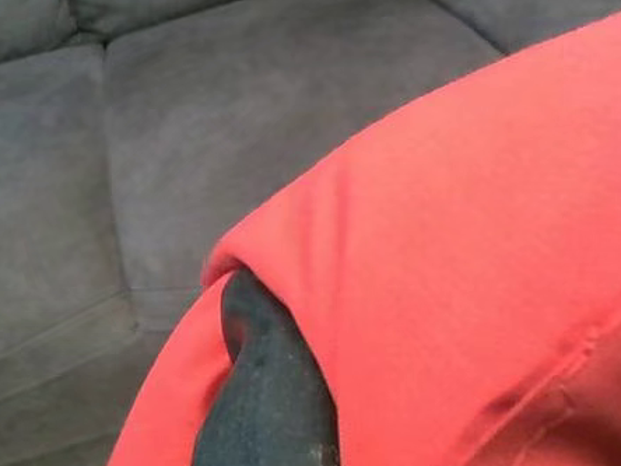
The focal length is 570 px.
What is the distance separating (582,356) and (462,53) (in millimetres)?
643

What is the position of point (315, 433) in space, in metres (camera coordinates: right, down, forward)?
(0.000, 0.021, 0.058)

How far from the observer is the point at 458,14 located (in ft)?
2.353

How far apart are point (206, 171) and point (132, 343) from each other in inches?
6.95

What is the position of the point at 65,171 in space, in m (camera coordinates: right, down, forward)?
(-0.249, -0.062, 0.575)

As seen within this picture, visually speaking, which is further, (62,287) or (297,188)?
(62,287)

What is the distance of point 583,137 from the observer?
0.211ft

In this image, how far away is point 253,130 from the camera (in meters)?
0.574

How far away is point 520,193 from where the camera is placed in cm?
6.3

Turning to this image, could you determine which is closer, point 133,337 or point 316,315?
point 316,315

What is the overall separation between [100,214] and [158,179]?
65mm

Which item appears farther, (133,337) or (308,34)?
(308,34)

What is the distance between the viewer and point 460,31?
26.88 inches

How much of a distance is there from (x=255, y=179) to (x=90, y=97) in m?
0.281

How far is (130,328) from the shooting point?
50.6 centimetres

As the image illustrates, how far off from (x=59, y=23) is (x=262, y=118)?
42.5 centimetres

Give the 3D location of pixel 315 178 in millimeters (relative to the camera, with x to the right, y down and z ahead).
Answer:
(1, -8, 87)

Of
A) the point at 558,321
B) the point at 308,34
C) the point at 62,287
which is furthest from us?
the point at 308,34

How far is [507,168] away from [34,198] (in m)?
0.564

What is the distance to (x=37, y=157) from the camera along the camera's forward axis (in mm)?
587

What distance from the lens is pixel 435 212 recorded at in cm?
6.6

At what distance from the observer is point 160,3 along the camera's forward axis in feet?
2.678

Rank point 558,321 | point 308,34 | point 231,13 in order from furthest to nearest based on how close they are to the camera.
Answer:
1. point 231,13
2. point 308,34
3. point 558,321
